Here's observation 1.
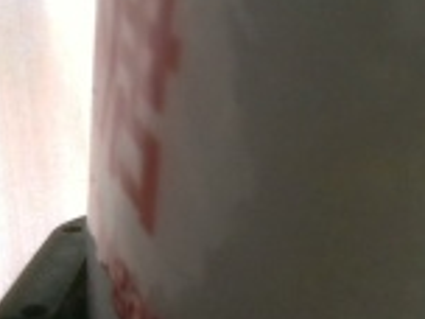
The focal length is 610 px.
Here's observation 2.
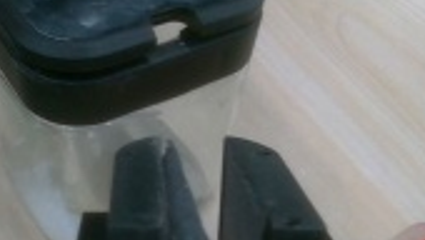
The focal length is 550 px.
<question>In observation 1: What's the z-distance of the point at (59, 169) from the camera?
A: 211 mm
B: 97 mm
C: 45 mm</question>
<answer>A</answer>
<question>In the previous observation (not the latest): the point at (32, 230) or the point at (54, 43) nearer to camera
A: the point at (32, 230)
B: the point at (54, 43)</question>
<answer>A</answer>
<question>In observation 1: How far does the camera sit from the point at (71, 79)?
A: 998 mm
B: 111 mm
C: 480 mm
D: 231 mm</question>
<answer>D</answer>
